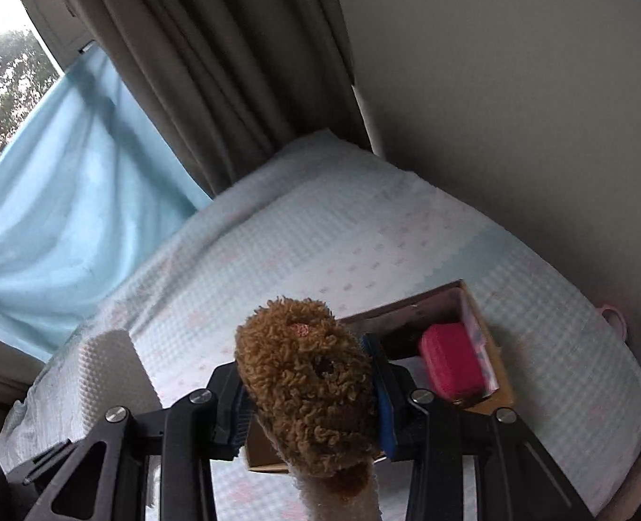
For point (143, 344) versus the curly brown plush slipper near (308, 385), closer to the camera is the curly brown plush slipper near (308, 385).
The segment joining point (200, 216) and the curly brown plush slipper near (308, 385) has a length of 27 inches.
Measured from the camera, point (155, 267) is 26 inches away.
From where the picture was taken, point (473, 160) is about 23 inches away.
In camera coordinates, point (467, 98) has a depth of 18 inches.
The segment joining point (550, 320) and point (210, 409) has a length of 19 inches.
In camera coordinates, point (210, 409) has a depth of 3 inches.
